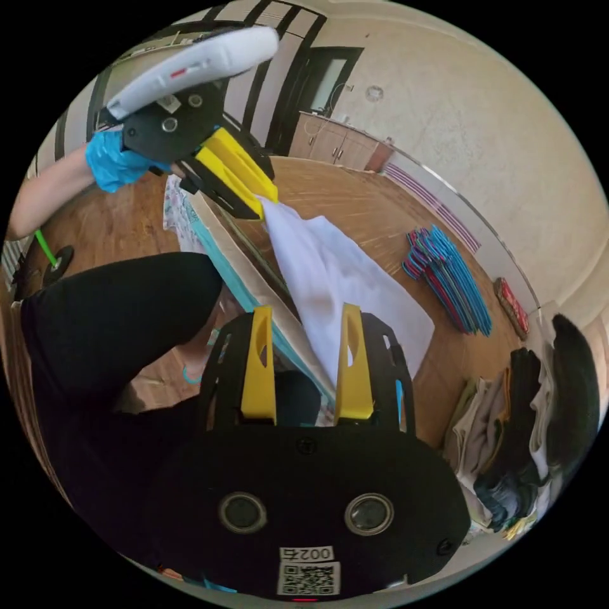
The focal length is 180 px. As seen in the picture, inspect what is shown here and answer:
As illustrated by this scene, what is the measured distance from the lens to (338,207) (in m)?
0.602

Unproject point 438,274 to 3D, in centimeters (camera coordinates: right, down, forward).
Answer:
(43.8, -11.4, 48.7)

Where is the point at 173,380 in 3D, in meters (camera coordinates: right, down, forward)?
(-0.620, 0.336, 0.655)

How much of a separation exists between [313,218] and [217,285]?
302mm

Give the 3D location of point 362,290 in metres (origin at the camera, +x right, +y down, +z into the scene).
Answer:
(0.110, -0.035, 0.337)

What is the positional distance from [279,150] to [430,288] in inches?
137.43

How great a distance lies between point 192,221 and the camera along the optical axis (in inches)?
14.45

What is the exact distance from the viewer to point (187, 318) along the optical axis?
278mm

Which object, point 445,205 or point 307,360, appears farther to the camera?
point 445,205

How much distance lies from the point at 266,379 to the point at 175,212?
2.677 ft

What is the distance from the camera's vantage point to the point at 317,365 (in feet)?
0.853

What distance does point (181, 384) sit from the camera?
66.3 centimetres

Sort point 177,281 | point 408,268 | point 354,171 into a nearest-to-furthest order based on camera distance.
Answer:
point 177,281
point 408,268
point 354,171

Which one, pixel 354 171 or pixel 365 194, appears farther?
pixel 354 171

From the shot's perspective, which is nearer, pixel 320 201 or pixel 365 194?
pixel 320 201

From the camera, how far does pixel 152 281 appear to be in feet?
0.700

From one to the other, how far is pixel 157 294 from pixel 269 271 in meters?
0.200

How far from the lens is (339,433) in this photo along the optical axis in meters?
0.047

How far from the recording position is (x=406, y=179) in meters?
1.488

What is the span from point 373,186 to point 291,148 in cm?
170.4

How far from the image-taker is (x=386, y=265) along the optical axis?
0.489 meters

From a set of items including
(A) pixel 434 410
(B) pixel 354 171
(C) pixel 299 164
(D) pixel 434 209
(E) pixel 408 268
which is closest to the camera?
(A) pixel 434 410

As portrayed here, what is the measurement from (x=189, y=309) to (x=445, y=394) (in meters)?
0.595
